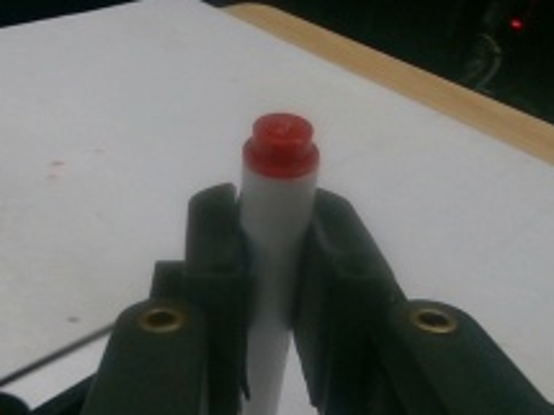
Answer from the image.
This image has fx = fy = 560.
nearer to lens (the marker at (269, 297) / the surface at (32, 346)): the marker at (269, 297)
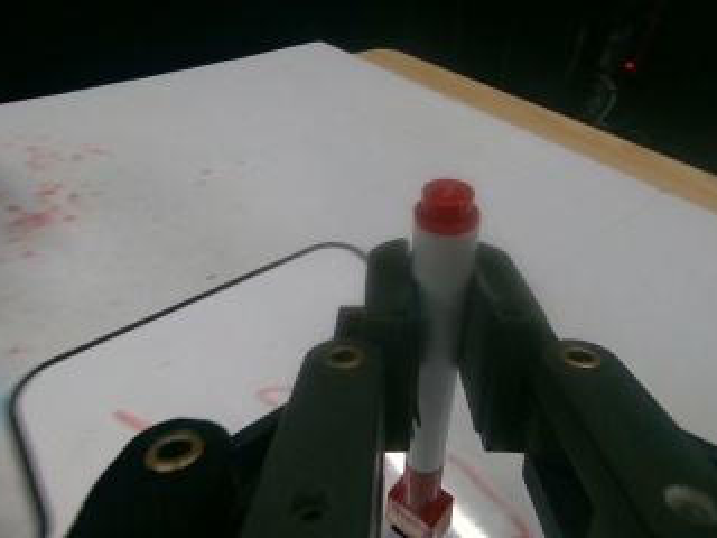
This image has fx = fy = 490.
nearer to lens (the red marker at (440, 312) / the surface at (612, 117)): the red marker at (440, 312)
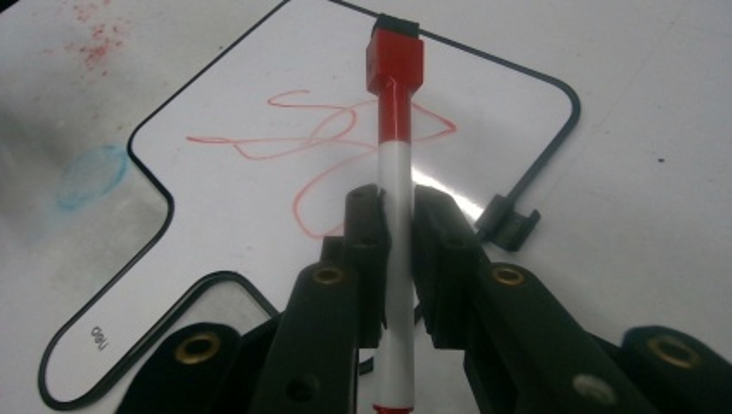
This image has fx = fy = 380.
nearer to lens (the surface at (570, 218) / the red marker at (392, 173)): the red marker at (392, 173)
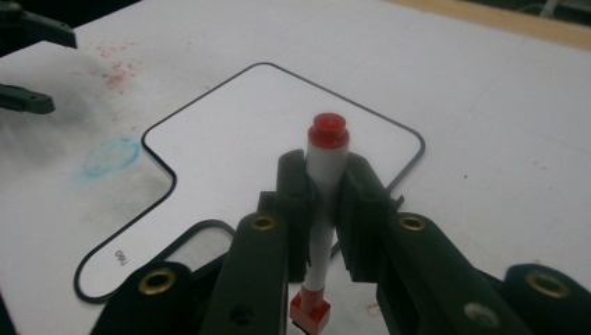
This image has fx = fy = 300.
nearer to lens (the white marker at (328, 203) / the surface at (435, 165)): the white marker at (328, 203)
